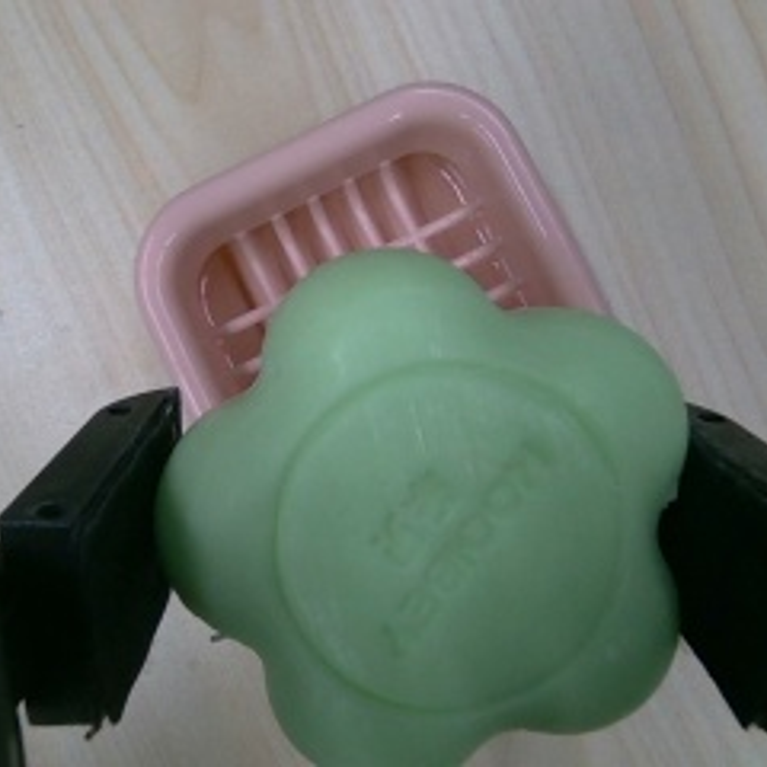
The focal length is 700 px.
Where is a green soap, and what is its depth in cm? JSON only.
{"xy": [413, 503], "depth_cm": 7.0}
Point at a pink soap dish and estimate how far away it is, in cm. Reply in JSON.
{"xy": [407, 174], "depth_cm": 15.8}
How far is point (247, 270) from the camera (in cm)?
15.5
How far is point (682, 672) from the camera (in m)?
0.175
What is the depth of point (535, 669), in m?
0.073
